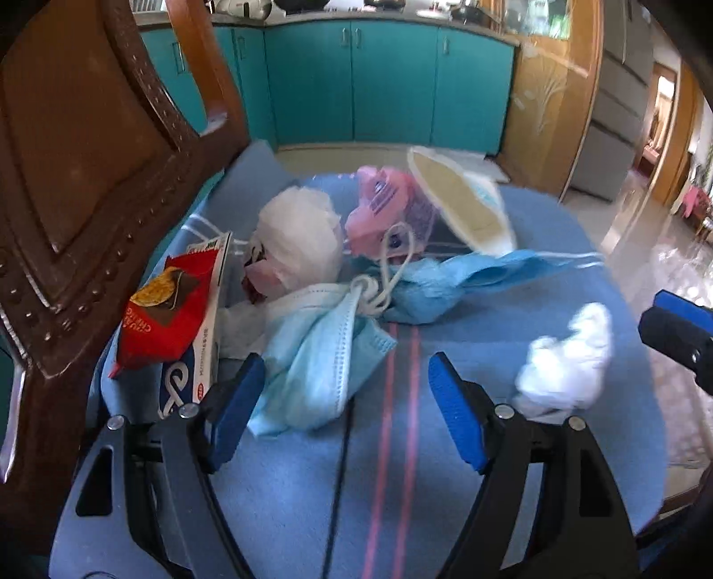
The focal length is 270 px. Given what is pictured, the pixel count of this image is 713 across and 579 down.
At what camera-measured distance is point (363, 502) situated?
0.103 m

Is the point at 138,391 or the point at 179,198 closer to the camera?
the point at 138,391

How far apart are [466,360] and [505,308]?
0.054 meters

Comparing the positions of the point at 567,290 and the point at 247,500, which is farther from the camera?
the point at 567,290

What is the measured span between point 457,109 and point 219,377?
1.539 metres

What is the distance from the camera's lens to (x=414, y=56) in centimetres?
93.1

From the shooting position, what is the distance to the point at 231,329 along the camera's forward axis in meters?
0.163

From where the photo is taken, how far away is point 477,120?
1.153 m

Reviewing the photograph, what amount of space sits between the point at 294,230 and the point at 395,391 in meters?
0.102

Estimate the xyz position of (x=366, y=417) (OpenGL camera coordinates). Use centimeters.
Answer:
(1.1, -7.0, -13.4)

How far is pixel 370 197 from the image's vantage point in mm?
182

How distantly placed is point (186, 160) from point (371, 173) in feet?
0.473

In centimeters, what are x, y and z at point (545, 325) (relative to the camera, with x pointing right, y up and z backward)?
(14.5, -2.8, -15.8)

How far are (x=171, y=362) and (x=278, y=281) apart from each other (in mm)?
80

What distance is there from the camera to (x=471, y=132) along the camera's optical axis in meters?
1.220

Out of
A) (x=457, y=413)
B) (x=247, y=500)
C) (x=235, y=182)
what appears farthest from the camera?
(x=235, y=182)

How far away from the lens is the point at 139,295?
11.7 centimetres

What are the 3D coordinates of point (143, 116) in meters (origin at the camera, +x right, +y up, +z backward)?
(-0.139, 0.116, -0.121)

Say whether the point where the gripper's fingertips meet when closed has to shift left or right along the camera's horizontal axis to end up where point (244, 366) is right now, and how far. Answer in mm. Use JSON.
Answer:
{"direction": "left", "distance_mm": 39}

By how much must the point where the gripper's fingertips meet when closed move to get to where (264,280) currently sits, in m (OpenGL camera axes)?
(-0.043, 0.038, -0.011)

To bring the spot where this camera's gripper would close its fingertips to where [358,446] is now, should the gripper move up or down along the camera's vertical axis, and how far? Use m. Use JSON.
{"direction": "down", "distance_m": 0.048}

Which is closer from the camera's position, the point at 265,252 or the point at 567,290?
the point at 265,252

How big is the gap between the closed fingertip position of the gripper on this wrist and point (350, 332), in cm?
2.0

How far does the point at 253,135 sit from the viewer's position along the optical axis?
1010 millimetres

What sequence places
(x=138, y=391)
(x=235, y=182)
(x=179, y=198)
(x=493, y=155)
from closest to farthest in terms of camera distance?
(x=138, y=391)
(x=179, y=198)
(x=235, y=182)
(x=493, y=155)

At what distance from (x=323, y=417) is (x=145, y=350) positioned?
9.9 cm

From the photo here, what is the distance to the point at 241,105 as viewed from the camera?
0.240m
